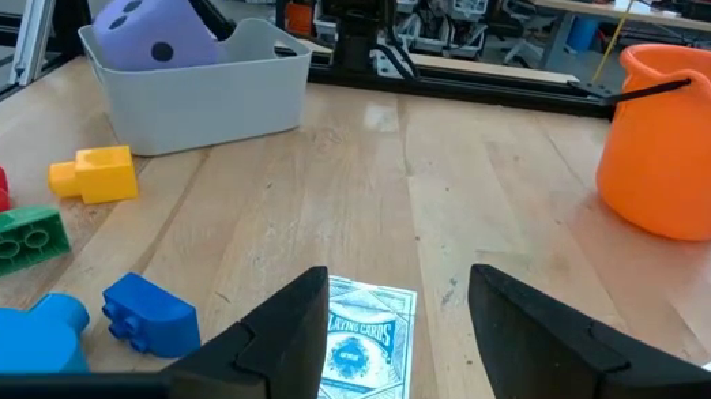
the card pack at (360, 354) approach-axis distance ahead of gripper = 9.6 centimeters
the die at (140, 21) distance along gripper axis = 30.0 centimeters
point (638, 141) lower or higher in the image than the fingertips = higher
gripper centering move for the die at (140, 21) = left 19.0 centimeters, up 7.3 centimeters
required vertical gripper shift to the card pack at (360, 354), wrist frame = down 10.0 centimeters
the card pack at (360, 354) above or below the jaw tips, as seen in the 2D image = below
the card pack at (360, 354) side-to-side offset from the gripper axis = left 0.8 centimeters
